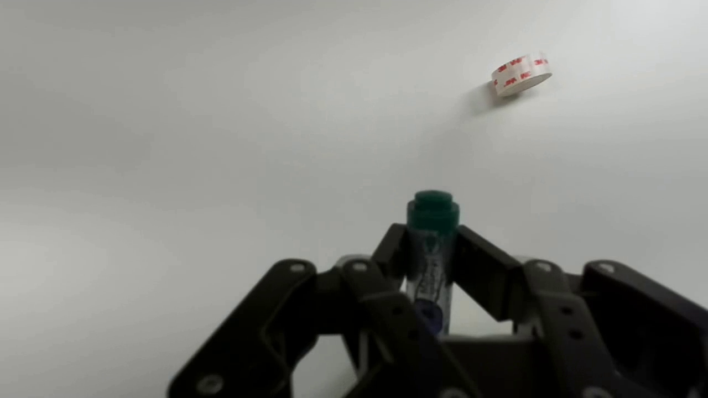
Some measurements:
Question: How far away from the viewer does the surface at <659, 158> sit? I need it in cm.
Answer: Approx. 36.3 centimeters.

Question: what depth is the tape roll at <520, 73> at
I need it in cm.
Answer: Approx. 31.2 centimeters.

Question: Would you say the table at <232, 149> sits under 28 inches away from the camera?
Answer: Yes.

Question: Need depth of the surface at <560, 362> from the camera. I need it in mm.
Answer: Approx. 78 millimeters.

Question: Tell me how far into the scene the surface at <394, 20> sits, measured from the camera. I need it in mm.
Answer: Approx. 351 millimeters.

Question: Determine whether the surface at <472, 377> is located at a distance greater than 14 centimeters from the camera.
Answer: No.

